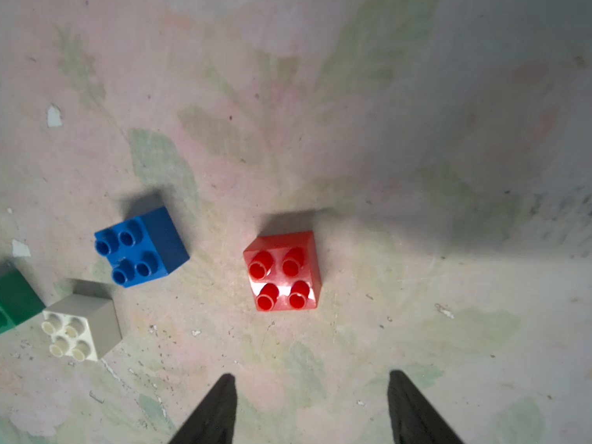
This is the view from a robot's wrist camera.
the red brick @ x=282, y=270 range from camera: 12.0 cm
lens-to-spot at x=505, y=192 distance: 11.4 cm
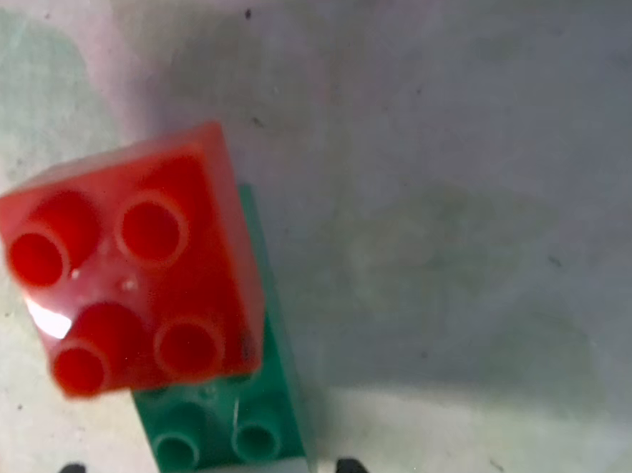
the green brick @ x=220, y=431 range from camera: 9.8 cm
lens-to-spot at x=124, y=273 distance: 7.1 cm
